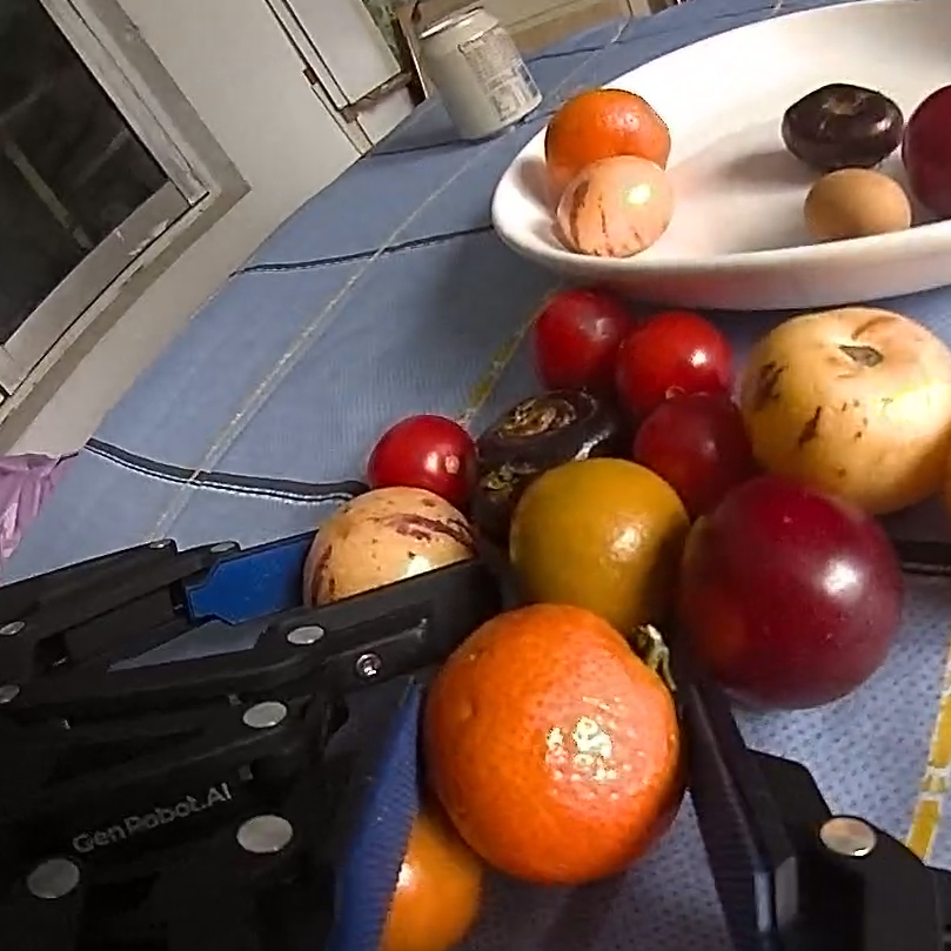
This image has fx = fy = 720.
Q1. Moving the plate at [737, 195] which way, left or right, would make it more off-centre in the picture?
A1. right

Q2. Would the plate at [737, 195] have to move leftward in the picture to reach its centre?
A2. yes

